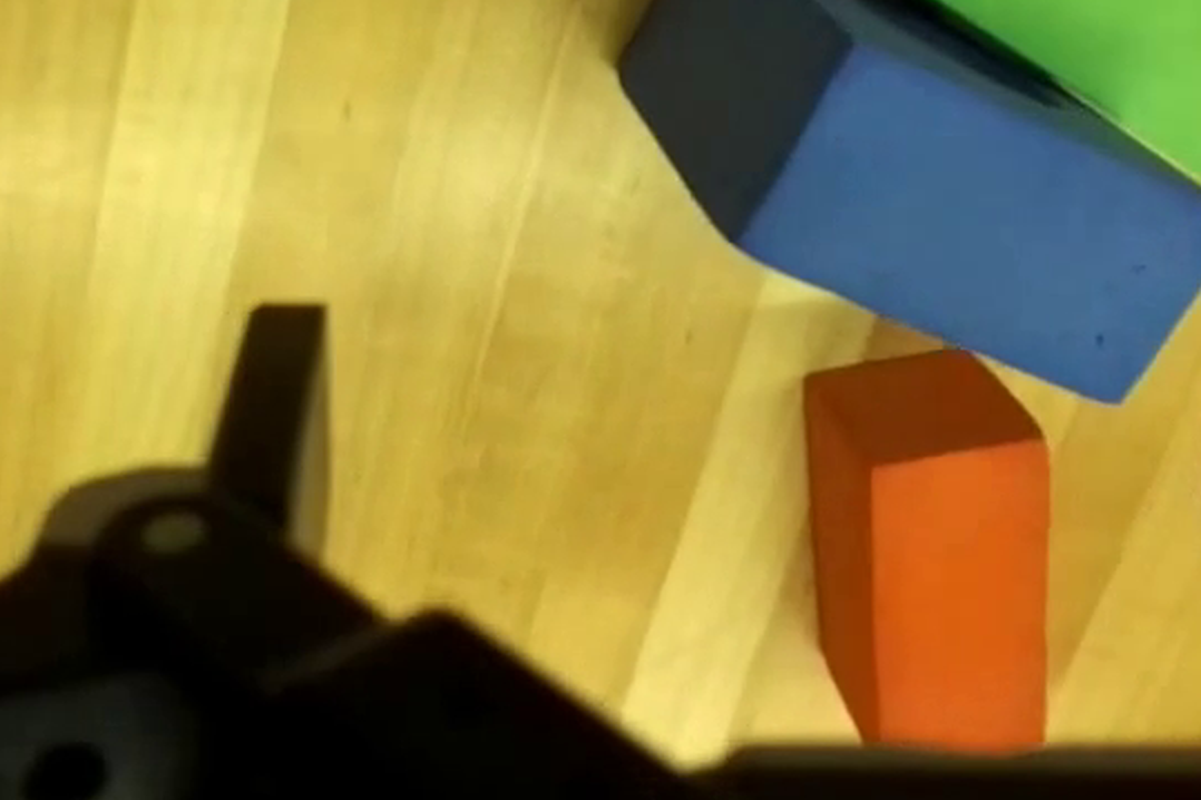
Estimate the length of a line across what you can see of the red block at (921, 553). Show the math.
True size ~ 4.8 cm
Edges: (811, 558), (1047, 548)
Apparent size = sqrt((1047 - 811)**2 + (558 - 548)**2) = 236 px
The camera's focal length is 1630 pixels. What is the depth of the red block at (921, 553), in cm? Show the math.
Depth = focal length * true size / apparent size = 1630 * 4.8 / 236 = 33.2 cm
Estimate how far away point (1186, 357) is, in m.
0.355
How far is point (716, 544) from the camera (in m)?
0.353
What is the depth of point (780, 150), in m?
0.237
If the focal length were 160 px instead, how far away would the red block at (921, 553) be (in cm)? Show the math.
Depth = focal length * true size / apparent size = 160 * 4.8 / 236 = 3.3 cm
